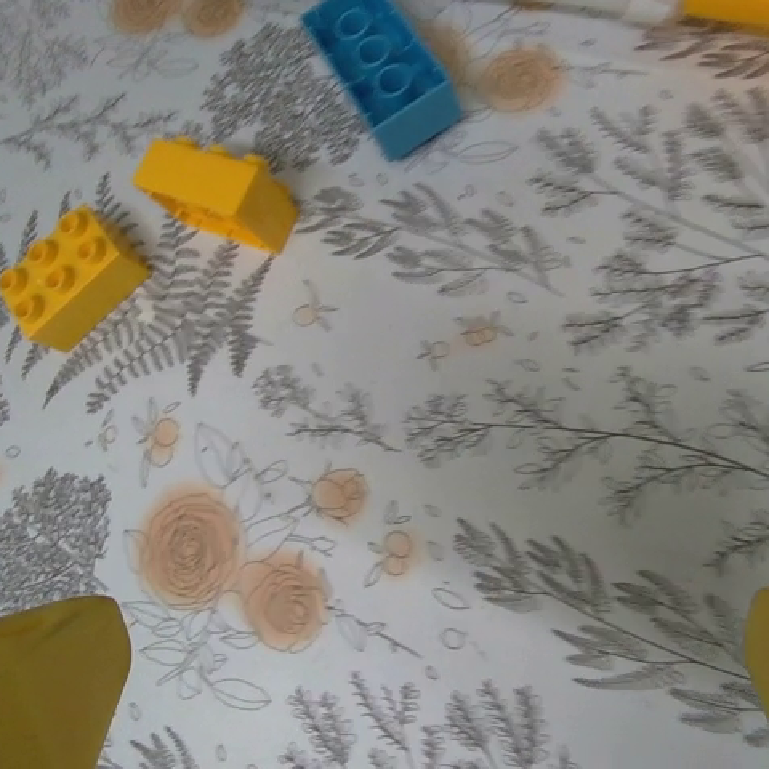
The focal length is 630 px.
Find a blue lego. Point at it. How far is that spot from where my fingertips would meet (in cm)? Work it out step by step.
Where the fingertips would meet: at (437, 622), depth ≈ 9.3 cm
Blue lego: at (380, 72), depth ≈ 21.4 cm
Ahead = object depth - fingertip depth = 21.4 - 9.3 = 12.1 cm
Right of the fingertips ≈ -1.8 cm
Down from the fingertips ≈ -14.3 cm
Straight-line distance = √(ahead² + right² + down²) = √(12.1² + (-1.8)² + (-14.3)²) = 18.8 cm
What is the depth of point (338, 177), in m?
0.236
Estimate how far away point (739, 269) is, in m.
0.190
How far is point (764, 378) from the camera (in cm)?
18.1
